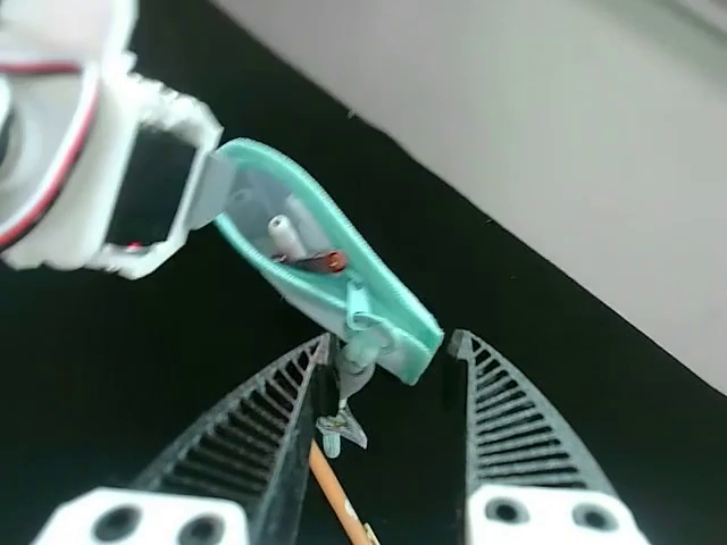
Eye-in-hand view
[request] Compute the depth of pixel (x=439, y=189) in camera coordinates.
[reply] 50.6 cm.
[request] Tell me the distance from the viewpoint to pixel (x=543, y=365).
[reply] 43.9 cm.
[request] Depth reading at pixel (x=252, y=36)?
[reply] 54.6 cm.
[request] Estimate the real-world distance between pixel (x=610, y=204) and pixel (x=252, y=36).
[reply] 39.8 cm.
